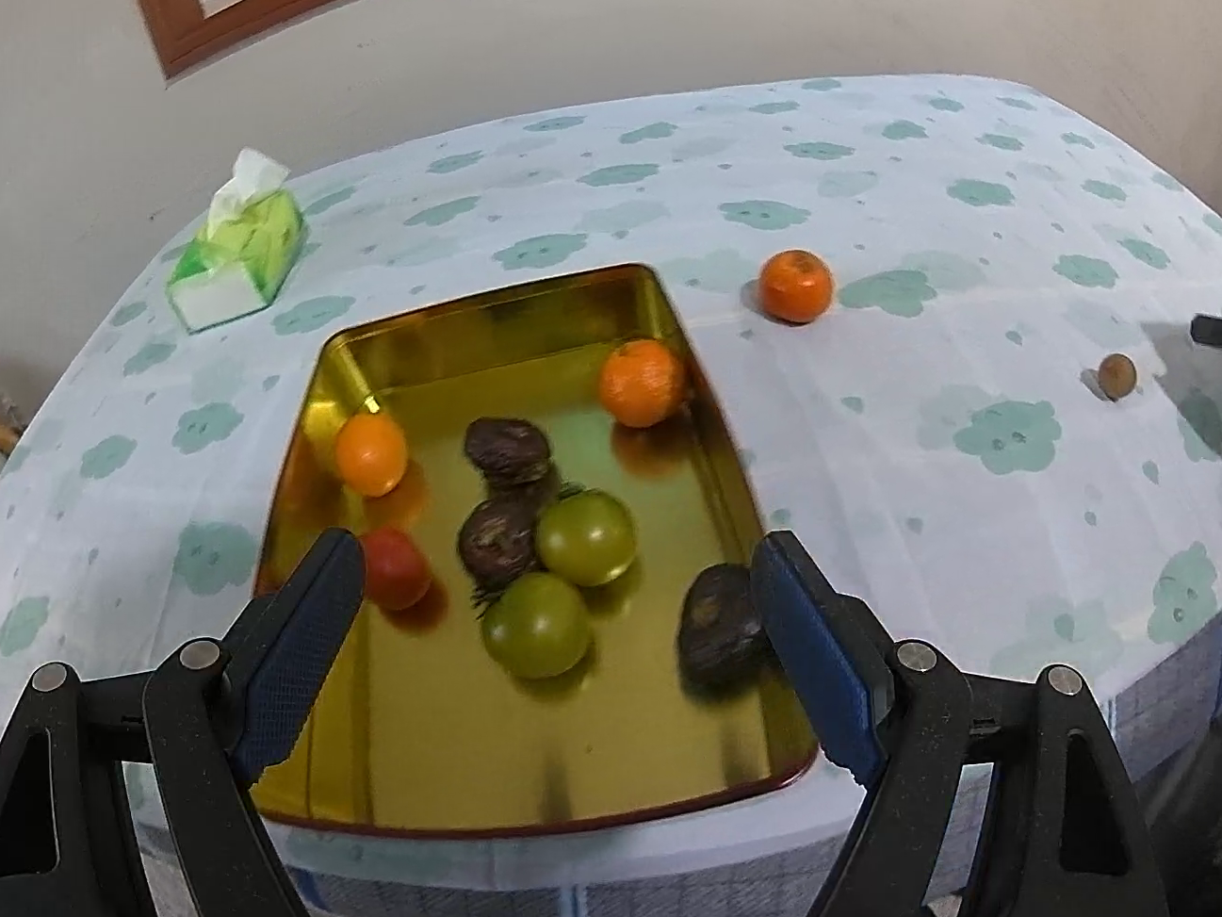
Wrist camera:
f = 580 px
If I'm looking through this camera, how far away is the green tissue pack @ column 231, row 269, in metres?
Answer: It's roughly 0.407 m from the lens.
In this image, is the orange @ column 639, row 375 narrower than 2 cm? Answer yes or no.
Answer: no
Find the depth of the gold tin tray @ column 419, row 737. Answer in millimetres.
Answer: About 176 mm.
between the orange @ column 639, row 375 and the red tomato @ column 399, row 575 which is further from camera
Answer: That would be the orange.
